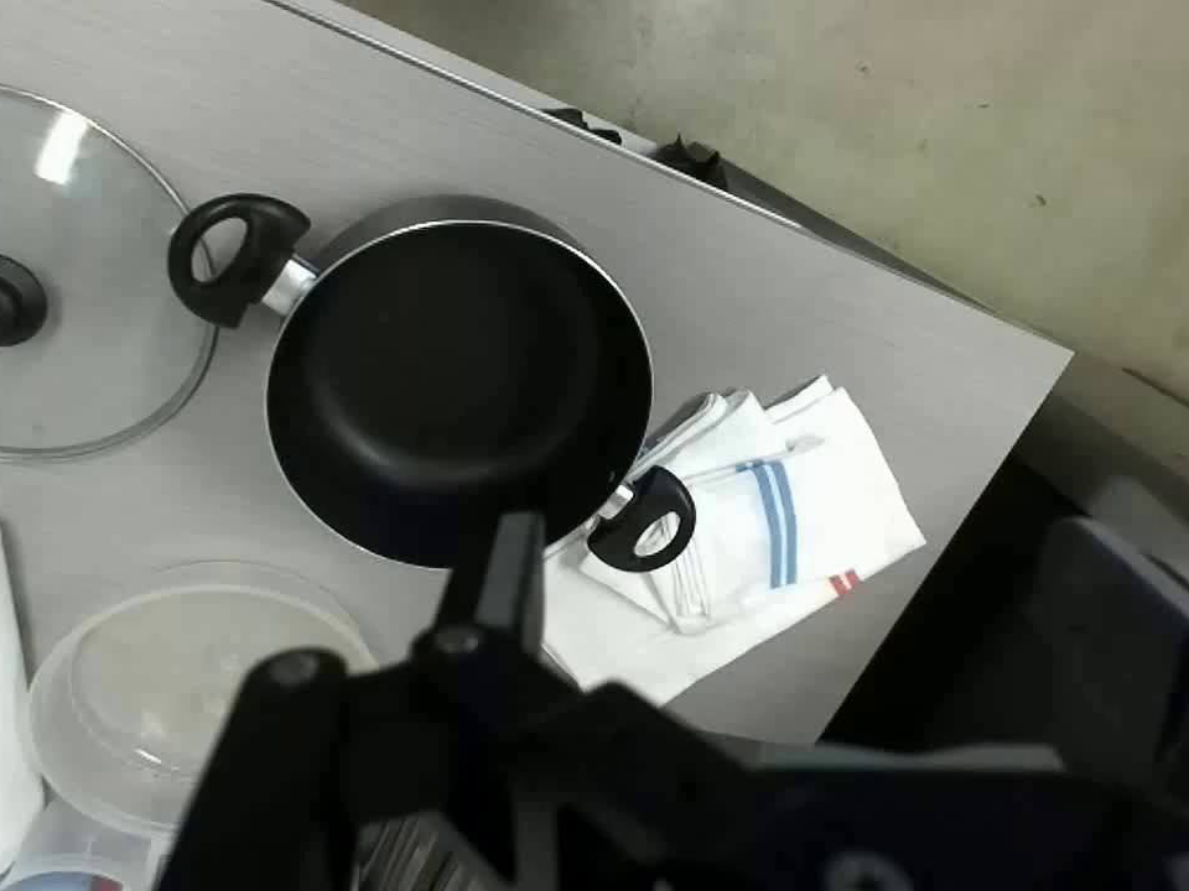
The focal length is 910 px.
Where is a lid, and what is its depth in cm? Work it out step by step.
Location: (91, 329)
Endpoints: (21, 92), (21, 458)
Size in pixels = 458 - 92 = 366 px
Real size: about 24.2 cm
Depth = focal length * real size / size in pixels = 910 * 24.2 / 366 = 60.2 cm
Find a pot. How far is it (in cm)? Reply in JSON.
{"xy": [456, 371], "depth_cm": 65.3}
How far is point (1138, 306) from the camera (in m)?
1.611
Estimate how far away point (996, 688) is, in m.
0.779
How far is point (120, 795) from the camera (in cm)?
72.7
